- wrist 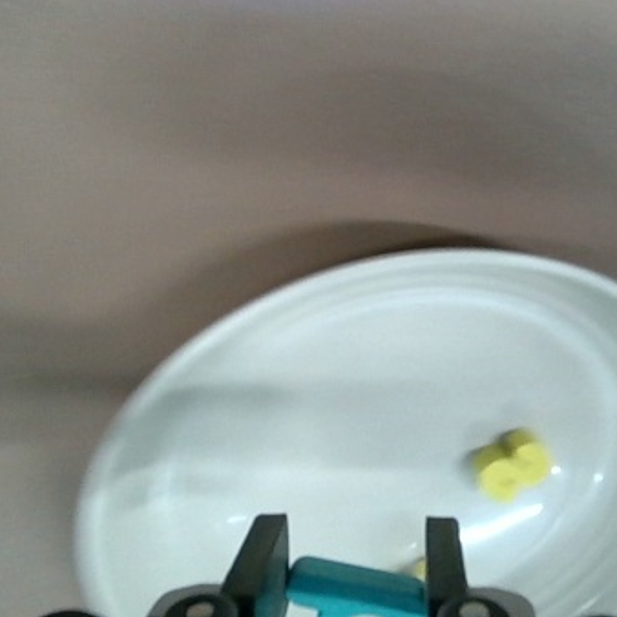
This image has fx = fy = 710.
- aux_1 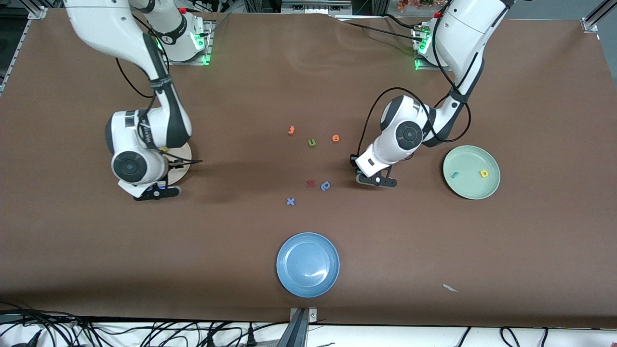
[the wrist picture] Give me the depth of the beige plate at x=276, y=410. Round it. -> The beige plate at x=276, y=410 has a depth from the camera of 8 inches.
